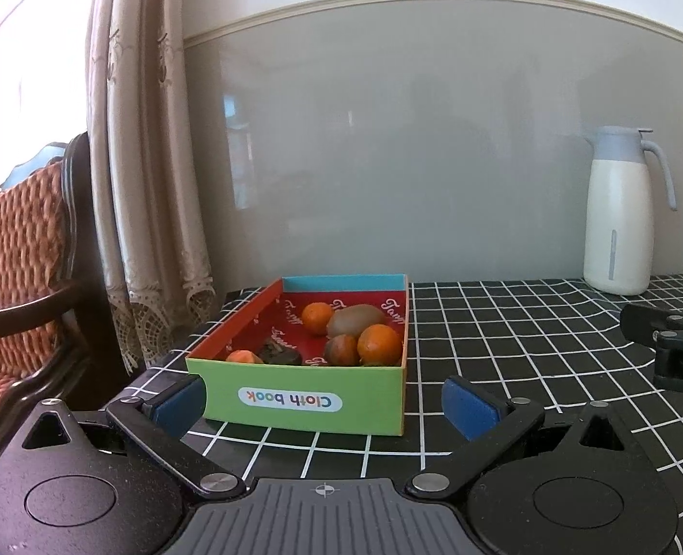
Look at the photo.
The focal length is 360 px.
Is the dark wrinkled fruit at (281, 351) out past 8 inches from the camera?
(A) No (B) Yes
(B)
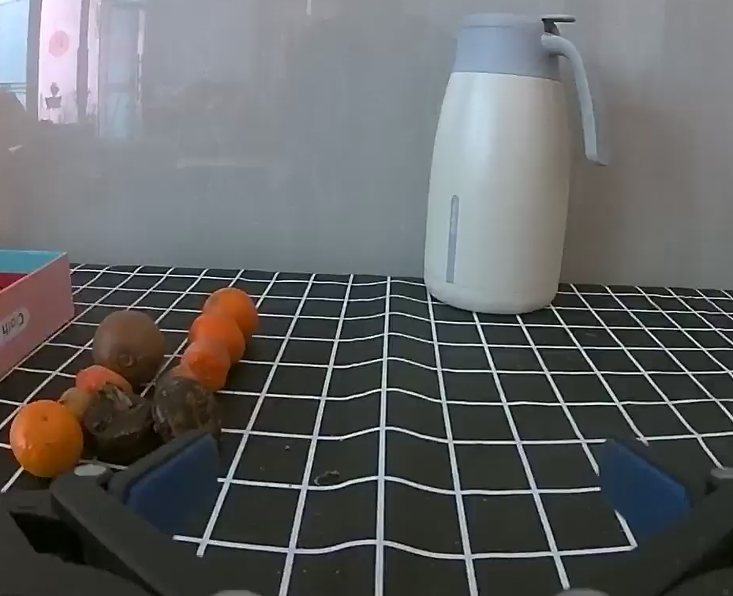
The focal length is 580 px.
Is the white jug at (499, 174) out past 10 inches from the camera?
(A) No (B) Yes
(B)
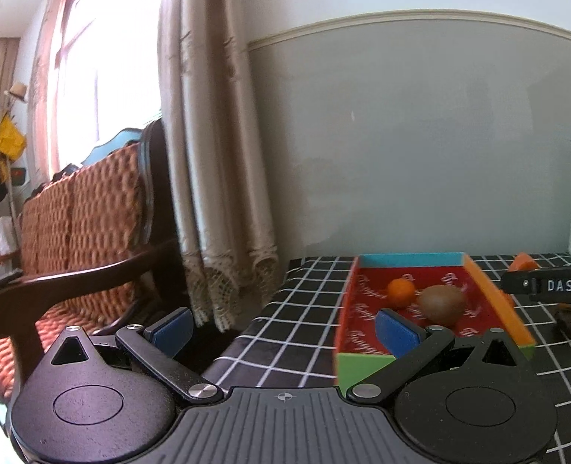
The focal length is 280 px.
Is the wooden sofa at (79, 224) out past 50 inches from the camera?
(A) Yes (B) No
(B)
